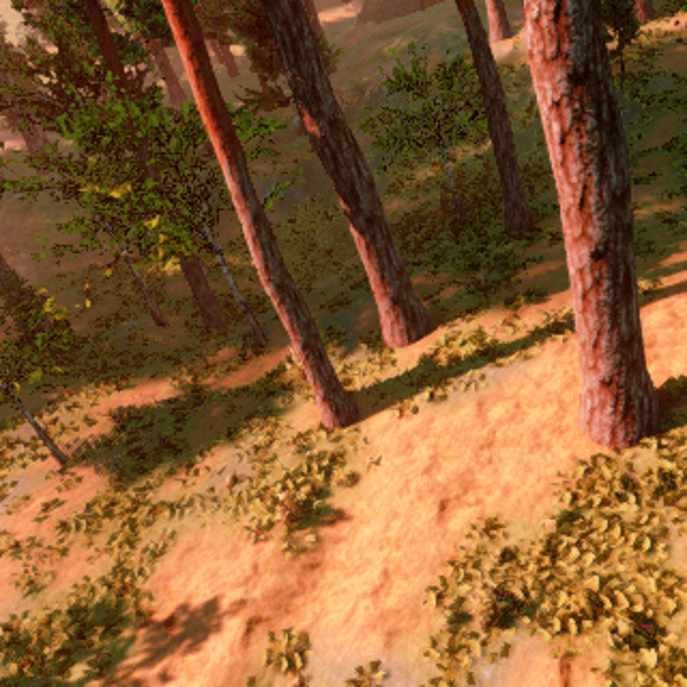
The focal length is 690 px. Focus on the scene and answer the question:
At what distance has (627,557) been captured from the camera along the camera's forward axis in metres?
10.4

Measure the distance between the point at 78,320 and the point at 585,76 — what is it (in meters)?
24.7

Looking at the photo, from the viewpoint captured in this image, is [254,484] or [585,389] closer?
[585,389]

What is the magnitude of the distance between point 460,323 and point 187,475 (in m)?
7.82

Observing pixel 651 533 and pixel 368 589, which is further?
pixel 368 589

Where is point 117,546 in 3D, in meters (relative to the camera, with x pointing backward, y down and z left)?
(-16.14, 4.72, 5.04)

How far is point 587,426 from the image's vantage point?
1278 cm

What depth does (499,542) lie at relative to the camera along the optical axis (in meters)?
11.7

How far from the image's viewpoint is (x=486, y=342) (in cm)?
1660

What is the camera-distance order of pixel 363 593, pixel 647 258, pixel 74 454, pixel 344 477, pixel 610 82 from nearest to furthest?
pixel 610 82 → pixel 363 593 → pixel 344 477 → pixel 647 258 → pixel 74 454

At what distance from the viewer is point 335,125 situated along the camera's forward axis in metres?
16.2

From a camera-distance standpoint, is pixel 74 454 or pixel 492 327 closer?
pixel 492 327

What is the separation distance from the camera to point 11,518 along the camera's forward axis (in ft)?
61.6

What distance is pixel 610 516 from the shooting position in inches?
440

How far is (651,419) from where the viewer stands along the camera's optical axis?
12154 millimetres

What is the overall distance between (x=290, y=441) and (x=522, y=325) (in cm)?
624

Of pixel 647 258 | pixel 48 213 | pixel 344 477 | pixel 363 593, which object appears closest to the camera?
pixel 363 593

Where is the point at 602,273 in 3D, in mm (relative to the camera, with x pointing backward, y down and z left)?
(-10777, -1082, -4132)

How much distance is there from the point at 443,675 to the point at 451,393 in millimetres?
7062

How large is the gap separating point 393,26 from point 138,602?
4341cm

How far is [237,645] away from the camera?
12296 millimetres

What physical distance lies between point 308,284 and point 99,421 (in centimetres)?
945

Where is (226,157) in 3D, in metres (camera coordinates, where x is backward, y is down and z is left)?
(-14.24, -3.25, 2.00)
